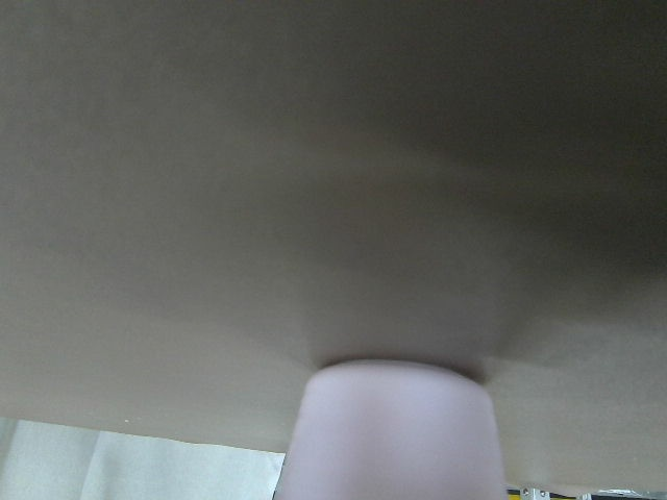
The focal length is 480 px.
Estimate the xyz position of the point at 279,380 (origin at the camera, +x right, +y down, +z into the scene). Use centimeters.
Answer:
(-2.0, 4.8, 18.1)

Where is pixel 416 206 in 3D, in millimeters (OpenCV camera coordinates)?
(10, -6, 60)

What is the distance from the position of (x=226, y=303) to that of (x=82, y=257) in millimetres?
29

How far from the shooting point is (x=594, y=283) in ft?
0.25

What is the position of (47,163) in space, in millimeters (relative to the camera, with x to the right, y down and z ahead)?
(-36, -11, 60)

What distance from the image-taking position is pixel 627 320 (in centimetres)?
8.7

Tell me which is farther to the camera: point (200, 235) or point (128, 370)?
point (128, 370)

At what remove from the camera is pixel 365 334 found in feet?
0.37

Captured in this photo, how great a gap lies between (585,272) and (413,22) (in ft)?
0.17

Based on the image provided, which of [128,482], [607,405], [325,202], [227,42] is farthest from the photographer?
[128,482]

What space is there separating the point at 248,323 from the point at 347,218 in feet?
0.20

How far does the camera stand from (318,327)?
112mm

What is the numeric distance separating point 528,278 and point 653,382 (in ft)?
0.26

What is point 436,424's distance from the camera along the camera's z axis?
0.12 m

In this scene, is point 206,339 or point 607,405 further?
point 607,405

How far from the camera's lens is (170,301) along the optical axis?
106 mm

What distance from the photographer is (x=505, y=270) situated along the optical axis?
74 mm

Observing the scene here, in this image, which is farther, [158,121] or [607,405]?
[607,405]

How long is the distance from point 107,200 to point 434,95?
4.8cm

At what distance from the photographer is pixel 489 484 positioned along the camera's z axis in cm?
11.2

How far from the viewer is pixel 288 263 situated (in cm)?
8.0

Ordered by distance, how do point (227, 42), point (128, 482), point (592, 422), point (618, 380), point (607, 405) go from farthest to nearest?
point (128, 482) → point (592, 422) → point (607, 405) → point (618, 380) → point (227, 42)
